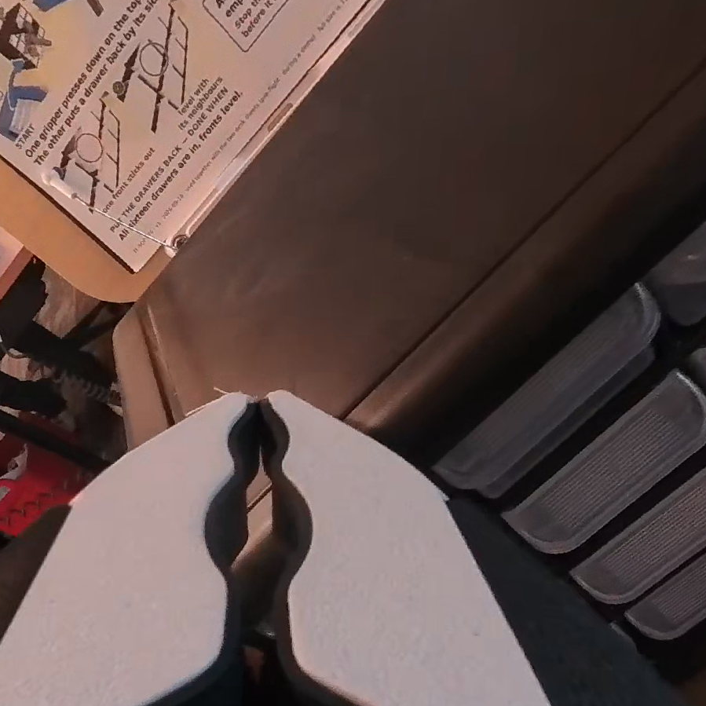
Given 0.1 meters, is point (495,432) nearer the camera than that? no
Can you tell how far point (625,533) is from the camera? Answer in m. Close to 0.197 meters.
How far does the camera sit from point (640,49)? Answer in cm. I'd say 14.4 centimeters.
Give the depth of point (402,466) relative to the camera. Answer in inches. It's about 4.1 inches away.
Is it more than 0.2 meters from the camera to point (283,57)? yes
